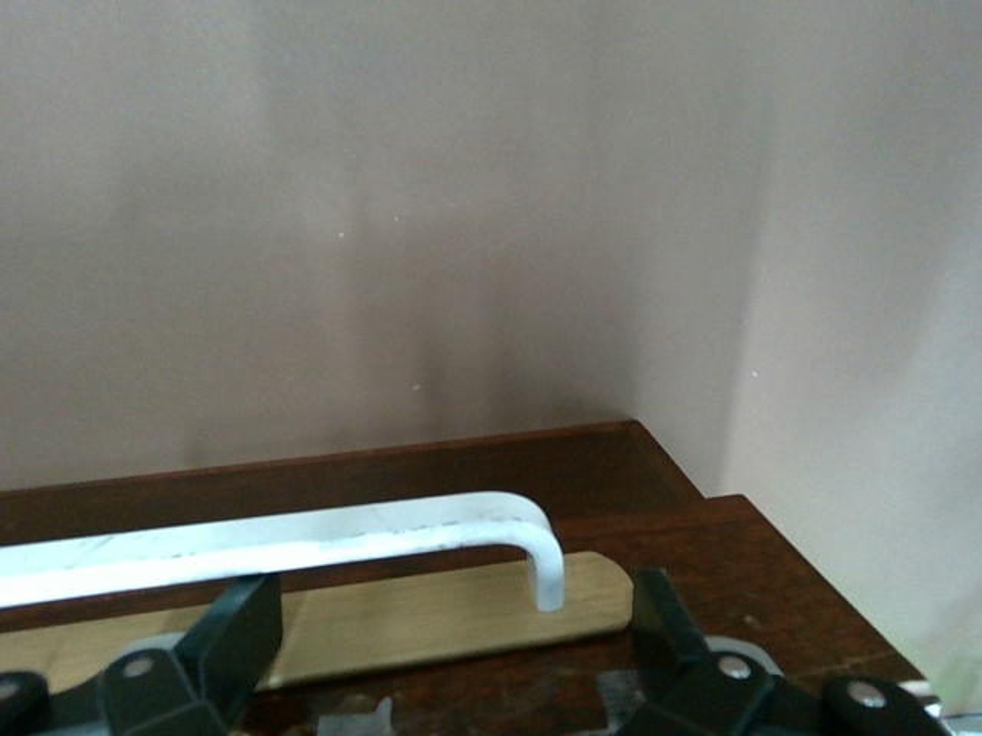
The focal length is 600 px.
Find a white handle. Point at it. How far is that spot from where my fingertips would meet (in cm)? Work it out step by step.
Where the fingertips would meet: pixel (458, 599), depth: about 16.4 cm
White handle: pixel (131, 560), depth: about 12.3 cm
Ahead = object depth - fingertip depth = 12.3 - 16.4 = -4.1 cm
Right of the fingertips: about -6.6 cm
Down from the fingertips: about -2.3 cm
Total distance = sqrt(ahead^2 + right^2 + down^2) = sqrt((-4.1)^2 + (-6.6)^2 + (-2.3)^2) = 8.1 cm
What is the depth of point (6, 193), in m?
0.230
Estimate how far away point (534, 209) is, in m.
0.269
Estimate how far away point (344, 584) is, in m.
0.169
